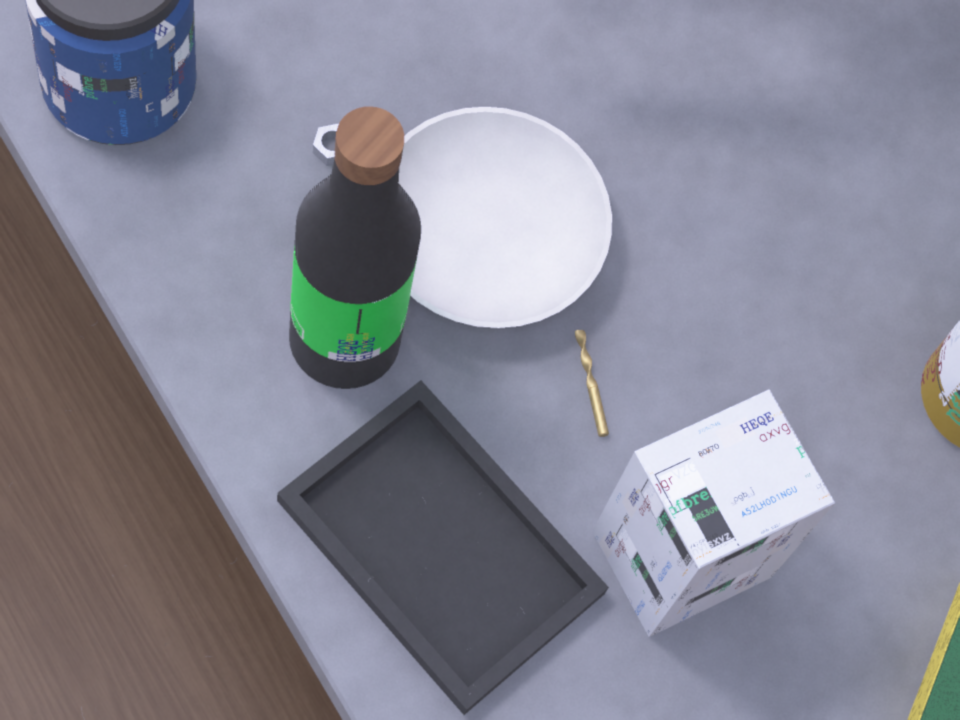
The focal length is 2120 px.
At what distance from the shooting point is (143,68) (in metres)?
1.090

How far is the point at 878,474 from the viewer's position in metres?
1.142

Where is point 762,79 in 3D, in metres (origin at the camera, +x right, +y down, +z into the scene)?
(0.163, -0.162, 1.225)

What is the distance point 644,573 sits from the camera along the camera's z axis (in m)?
1.057

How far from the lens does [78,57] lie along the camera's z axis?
3.524ft

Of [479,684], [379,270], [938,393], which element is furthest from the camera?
[938,393]

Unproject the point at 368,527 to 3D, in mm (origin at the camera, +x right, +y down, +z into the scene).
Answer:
(-58, 87, 1098)

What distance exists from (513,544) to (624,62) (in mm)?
298

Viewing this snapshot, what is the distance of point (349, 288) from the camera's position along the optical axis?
1.004m

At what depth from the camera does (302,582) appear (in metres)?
1.086

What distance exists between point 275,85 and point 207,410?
197 millimetres

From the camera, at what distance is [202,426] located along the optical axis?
1111mm

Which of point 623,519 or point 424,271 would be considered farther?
point 424,271

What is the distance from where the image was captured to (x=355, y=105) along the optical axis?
1191mm

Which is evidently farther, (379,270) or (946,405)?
(946,405)

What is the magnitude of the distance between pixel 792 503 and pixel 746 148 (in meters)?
0.285

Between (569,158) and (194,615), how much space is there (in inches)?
33.03

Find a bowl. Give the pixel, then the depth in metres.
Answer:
[503, 216], 1.170 metres
